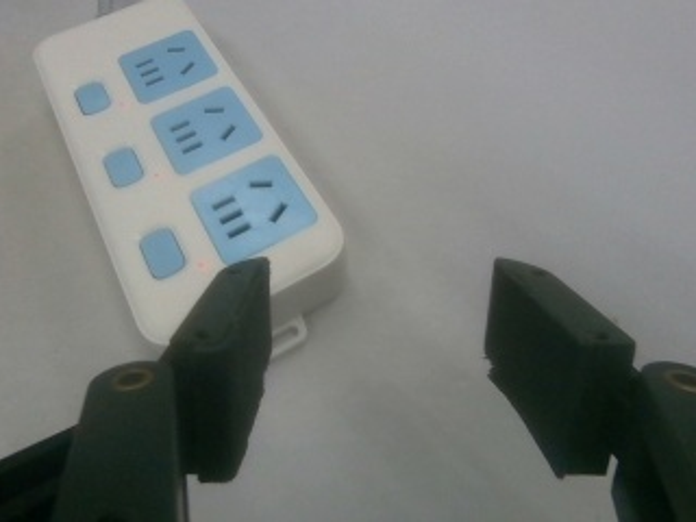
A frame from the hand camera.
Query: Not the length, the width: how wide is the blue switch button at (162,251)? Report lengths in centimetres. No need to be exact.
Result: The blue switch button at (162,251): about 1 cm.
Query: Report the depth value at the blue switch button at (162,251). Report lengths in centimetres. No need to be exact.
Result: The blue switch button at (162,251) sits about 15 cm away.
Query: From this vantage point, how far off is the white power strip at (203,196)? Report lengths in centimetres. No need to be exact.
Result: Close to 16 cm.
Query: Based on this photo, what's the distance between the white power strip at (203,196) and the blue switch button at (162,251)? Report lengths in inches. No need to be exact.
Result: Best guess: 1 in.
